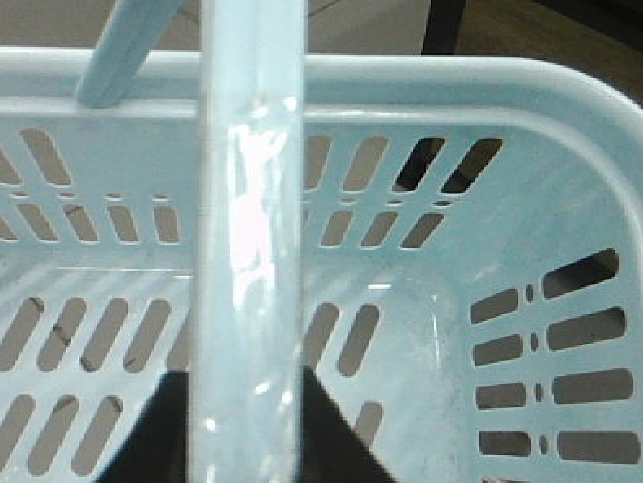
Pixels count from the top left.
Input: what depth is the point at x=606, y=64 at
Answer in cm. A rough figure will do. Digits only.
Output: 126
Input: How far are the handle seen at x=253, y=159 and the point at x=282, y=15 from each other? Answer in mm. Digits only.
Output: 22
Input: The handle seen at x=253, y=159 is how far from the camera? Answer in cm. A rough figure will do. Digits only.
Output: 10
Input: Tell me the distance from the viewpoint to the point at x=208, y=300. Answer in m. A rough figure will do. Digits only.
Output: 0.10
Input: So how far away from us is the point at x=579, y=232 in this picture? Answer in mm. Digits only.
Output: 247
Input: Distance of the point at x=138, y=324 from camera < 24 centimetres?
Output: No.
